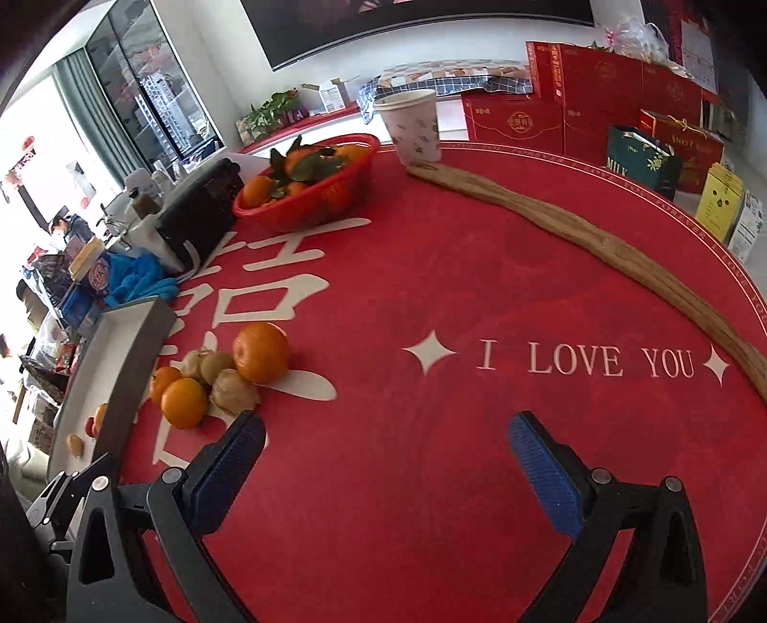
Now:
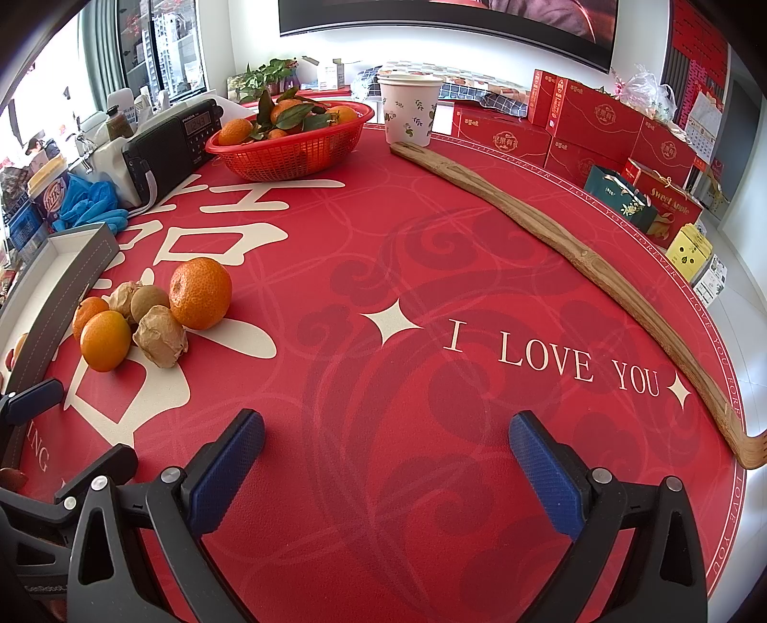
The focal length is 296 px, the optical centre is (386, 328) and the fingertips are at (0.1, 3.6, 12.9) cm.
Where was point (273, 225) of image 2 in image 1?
[313, 275]
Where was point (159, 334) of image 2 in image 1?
[233, 394]
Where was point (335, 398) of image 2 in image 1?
[389, 428]
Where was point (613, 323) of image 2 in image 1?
[641, 309]
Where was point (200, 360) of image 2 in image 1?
[272, 409]
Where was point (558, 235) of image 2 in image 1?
[577, 228]
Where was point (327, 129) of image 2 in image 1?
[340, 174]
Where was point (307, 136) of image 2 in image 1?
[323, 185]
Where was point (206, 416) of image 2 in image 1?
[283, 456]
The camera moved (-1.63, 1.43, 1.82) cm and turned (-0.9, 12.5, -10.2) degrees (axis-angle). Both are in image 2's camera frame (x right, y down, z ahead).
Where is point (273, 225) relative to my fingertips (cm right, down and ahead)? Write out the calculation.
Match in image 1: (313, 275)
Lens distortion: too large to triangulate
Depth: about 19.4 cm
Right of the camera: about -8.2 cm
Down from the camera: about -7.4 cm
From the fingertips = (right, down, depth) - fingertips = (-8.2, -7.4, 19.4) - (0.1, 3.6, 12.9) = (-8.3, -11.0, 6.5) cm
Would closing now pinch that exact spot? no
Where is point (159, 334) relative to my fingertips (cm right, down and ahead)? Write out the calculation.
Match in image 1: (233, 394)
Lens distortion: too large to triangulate
Depth: about 11.2 cm
Right of the camera: about -10.9 cm
Down from the camera: about 0.3 cm
From the fingertips = (right, down, depth) - fingertips = (-10.9, 0.3, 11.2) - (0.1, 3.6, 12.9) = (-11.0, -3.3, -1.7) cm
Would closing now pinch that exact spot? no
